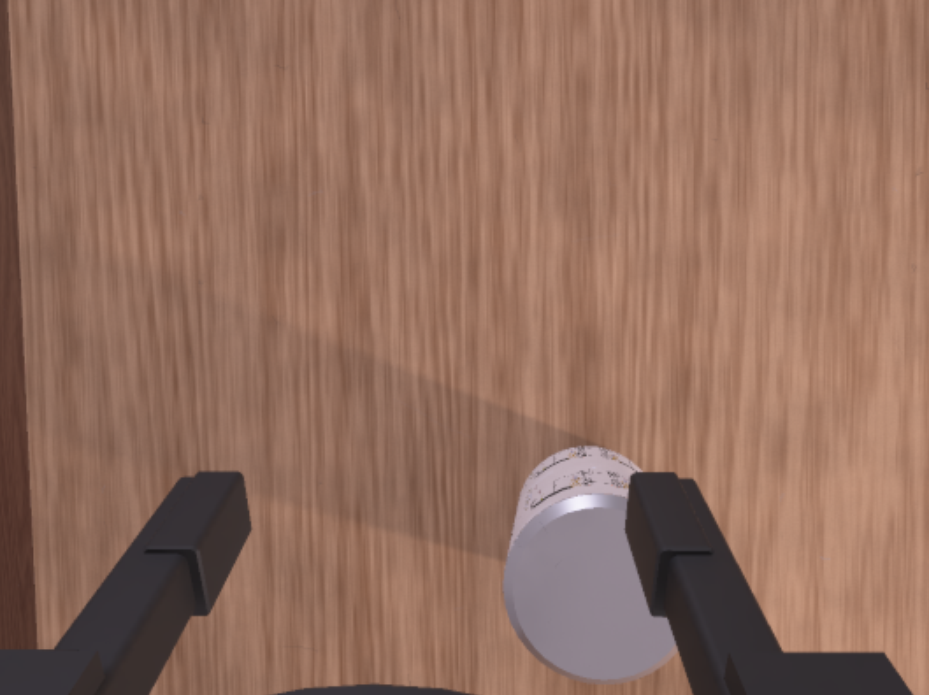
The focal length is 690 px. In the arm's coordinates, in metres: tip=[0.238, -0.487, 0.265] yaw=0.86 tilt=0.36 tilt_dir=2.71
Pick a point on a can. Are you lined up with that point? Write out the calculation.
Can: pixel (582, 573)
Where the gripper would land: (505, 397)
Gap right in the image ~ 0.037 m
Gap up in the image ~ -0.054 m
Image right, in the arm's axes = (cos(yaw), sin(yaw)) = (cos(0.86), sin(0.86)) = (0.652, 0.758)
Image up, in the arm's axes = (-sin(yaw), cos(yaw)) = (-0.758, 0.652)
Move = gap right * image right + gap up * image up = 0.037 * (0.652, 0.758) + (-0.054) * (-0.758, 0.652) = (0.065, -0.007) m
Target = tip + move = (0.238, -0.487) + (0.065, -0.007) = (0.303, -0.494) m
Distance to move = sqrt(0.065**2 + (-0.007)**2) = 0.065 m
Lined up (within 0.02 m)? 0.065 >= 0.02, so no
